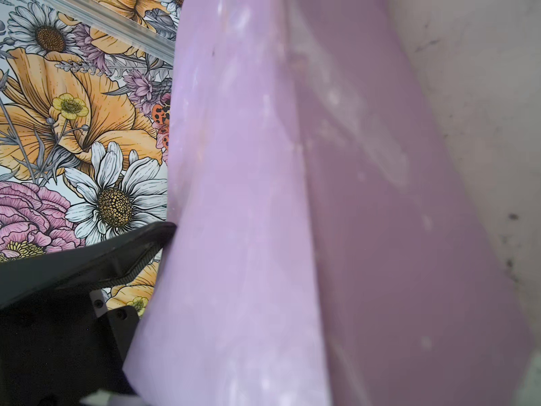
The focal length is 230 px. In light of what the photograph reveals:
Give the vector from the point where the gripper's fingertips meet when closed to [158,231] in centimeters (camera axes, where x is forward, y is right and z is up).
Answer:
(3.5, -6.5, 4.1)

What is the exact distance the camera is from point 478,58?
78 millimetres

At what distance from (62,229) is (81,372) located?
66.4 cm

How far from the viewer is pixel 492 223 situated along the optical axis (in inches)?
2.67

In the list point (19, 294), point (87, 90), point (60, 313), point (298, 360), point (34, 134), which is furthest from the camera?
point (87, 90)

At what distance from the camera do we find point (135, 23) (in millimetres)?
664

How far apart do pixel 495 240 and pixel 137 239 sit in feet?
0.497

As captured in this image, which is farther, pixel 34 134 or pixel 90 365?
pixel 34 134

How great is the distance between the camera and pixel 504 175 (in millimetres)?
67

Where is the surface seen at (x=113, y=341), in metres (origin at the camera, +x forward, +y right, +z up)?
(0.144, -0.097, -0.081)

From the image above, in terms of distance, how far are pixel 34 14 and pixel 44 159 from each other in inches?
12.38

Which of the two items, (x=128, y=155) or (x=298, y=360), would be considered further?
(x=128, y=155)

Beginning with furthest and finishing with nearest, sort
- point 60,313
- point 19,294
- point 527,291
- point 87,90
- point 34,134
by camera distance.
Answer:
point 87,90 → point 34,134 → point 60,313 → point 19,294 → point 527,291

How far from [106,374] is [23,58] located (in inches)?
30.51

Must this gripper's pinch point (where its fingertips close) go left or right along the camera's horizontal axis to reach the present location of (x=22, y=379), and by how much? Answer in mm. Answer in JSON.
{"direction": "left", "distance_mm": 116}

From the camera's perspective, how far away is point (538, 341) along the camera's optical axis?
55mm

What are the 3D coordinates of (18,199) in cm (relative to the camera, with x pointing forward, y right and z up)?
(58.6, -59.9, 0.8)

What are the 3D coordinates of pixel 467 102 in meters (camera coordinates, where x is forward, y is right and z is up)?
(0.079, 0.071, 0.034)

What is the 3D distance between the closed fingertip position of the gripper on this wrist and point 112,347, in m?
0.119

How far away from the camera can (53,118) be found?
0.615 metres

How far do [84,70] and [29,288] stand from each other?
0.735 m

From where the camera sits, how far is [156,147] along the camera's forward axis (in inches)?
28.56

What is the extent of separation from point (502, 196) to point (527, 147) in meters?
0.015

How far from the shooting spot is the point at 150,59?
0.715 metres

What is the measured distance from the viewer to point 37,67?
23.61 inches

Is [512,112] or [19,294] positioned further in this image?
[19,294]

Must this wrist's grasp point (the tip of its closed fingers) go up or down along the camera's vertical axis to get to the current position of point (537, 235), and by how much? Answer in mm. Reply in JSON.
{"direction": "up", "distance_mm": 47}
